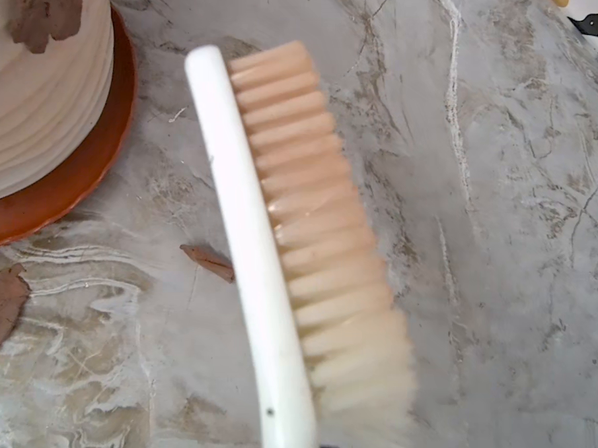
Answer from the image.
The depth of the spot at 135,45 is thirty-three centimetres.
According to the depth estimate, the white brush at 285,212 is nine centimetres from the camera.
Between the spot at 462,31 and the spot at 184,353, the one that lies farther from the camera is the spot at 462,31.
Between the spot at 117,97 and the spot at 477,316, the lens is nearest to the spot at 117,97.
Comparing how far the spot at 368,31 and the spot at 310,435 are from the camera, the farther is the spot at 368,31.
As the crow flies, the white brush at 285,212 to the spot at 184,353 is twenty-two centimetres.
